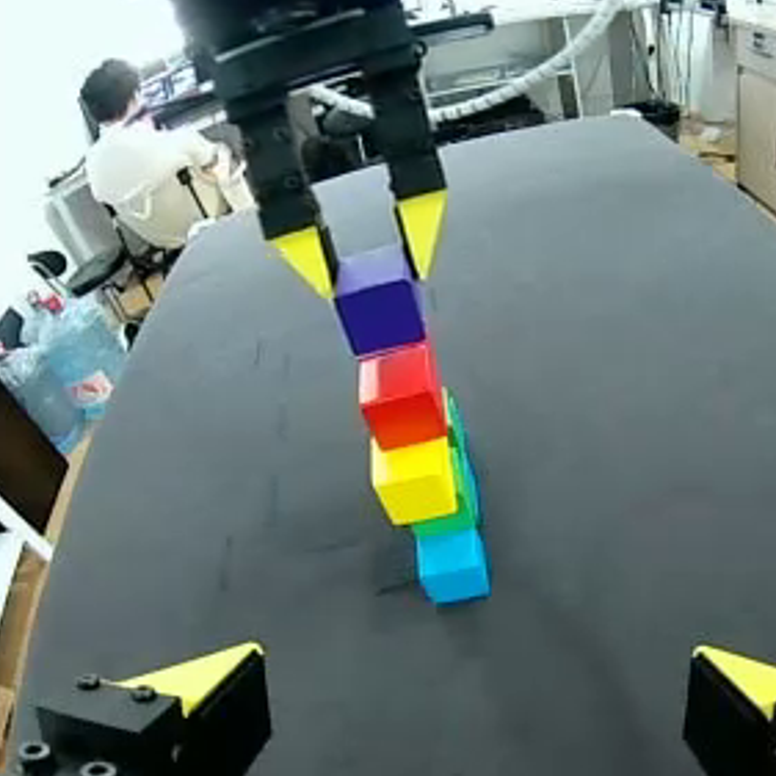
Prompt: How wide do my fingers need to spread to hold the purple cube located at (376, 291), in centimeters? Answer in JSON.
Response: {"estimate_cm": 3.2}

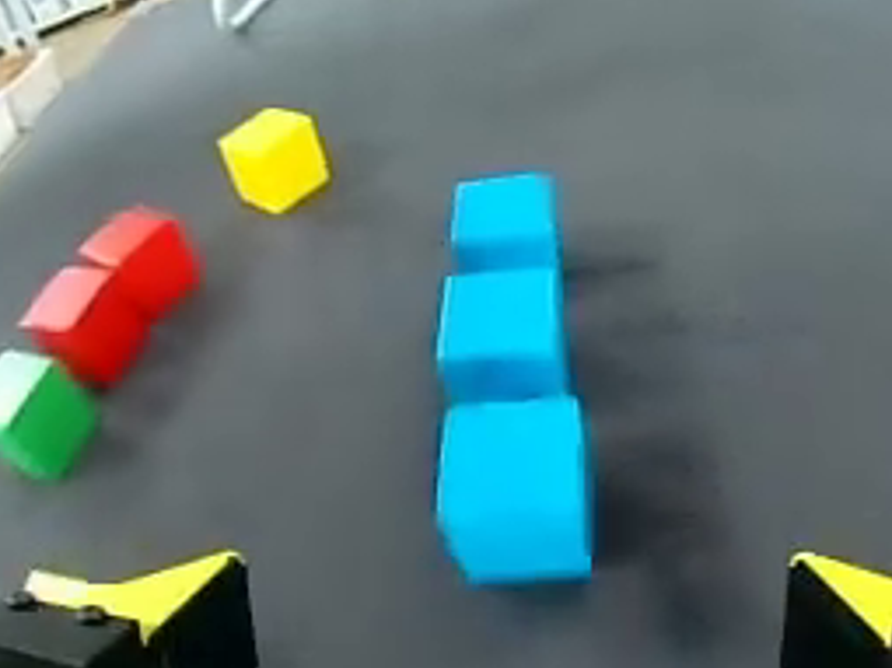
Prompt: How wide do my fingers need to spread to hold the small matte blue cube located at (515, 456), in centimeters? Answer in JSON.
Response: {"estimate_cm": 3.1}

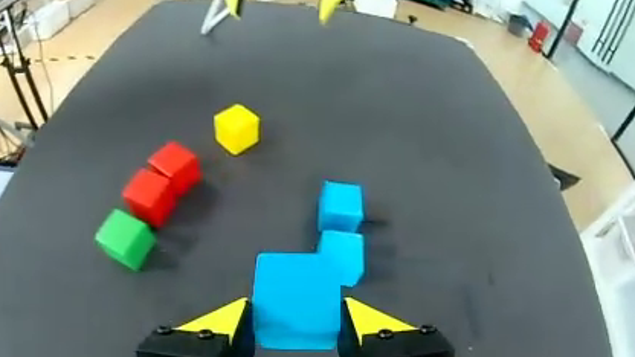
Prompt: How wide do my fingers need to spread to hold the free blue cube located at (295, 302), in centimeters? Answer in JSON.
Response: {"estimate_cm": 2.9}

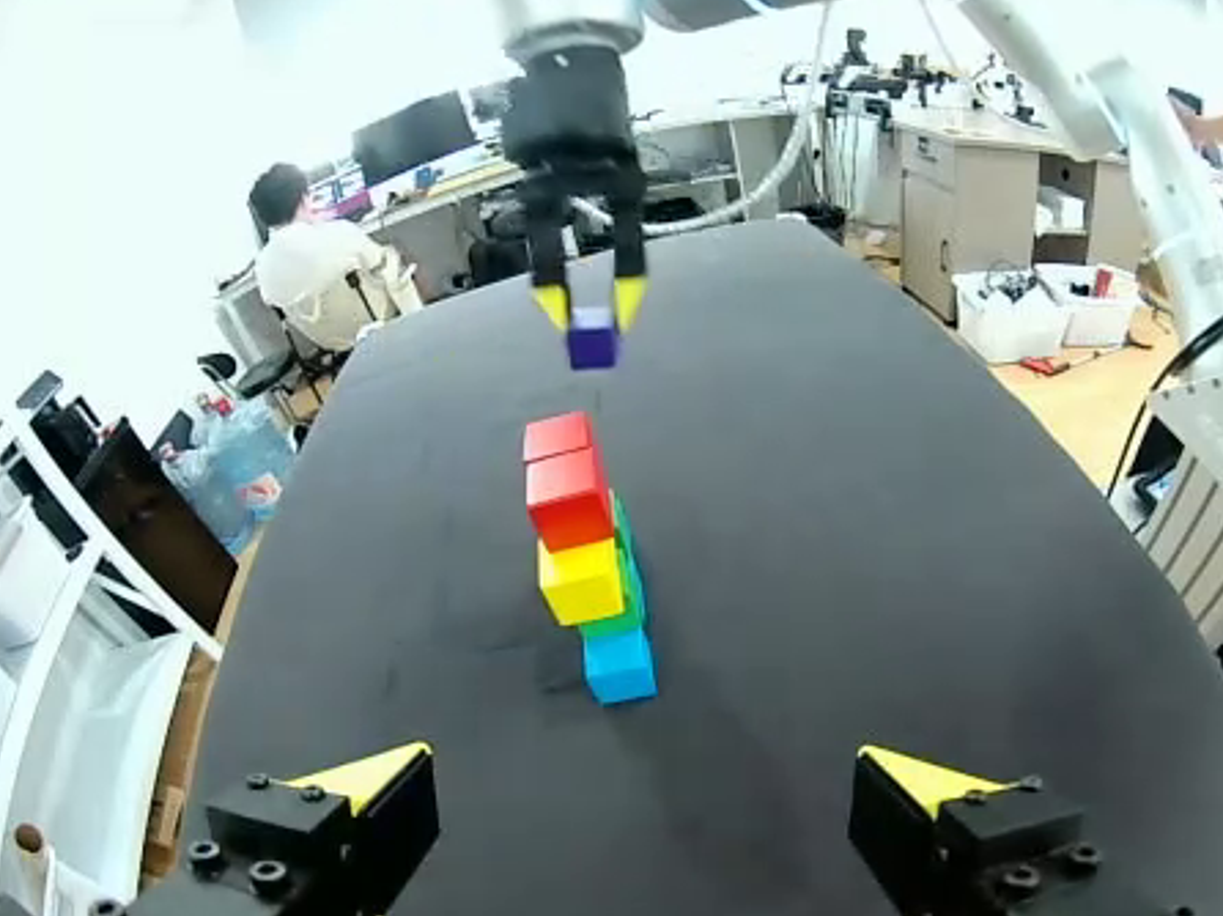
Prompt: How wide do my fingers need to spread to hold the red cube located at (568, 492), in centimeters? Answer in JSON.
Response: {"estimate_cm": 3.3}

